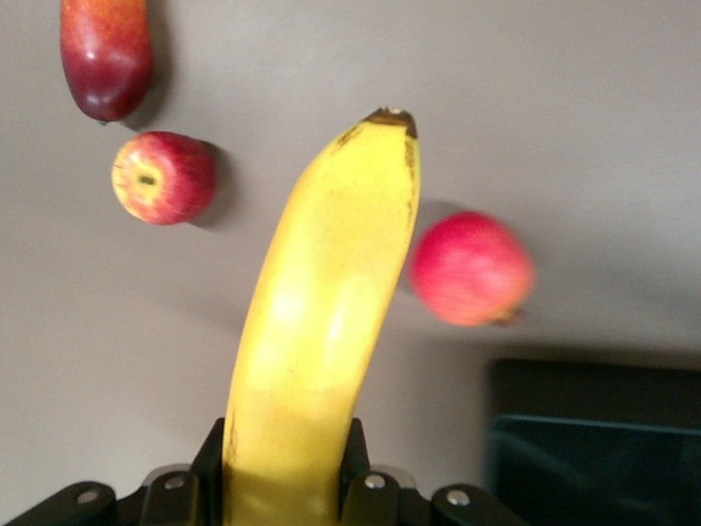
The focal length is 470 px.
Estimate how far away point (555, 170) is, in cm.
32.5
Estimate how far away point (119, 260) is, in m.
0.437
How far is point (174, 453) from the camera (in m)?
0.485
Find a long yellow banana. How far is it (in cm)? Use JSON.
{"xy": [324, 315], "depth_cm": 11.3}
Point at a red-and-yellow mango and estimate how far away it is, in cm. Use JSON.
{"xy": [106, 47], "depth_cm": 33.4}
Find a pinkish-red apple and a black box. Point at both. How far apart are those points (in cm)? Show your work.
Pinkish-red apple: pixel (471, 267), depth ≈ 29.0 cm
Black box: pixel (592, 459), depth ≈ 37.3 cm
Offset in the image plane ≈ 19.6 cm
Depth offset = 37.3 - 29.0 = 8.3 cm
Straight-line distance = √(offset in the image plane² + depth offset²) = √(19.6² + 8.3²) = 21.3 cm
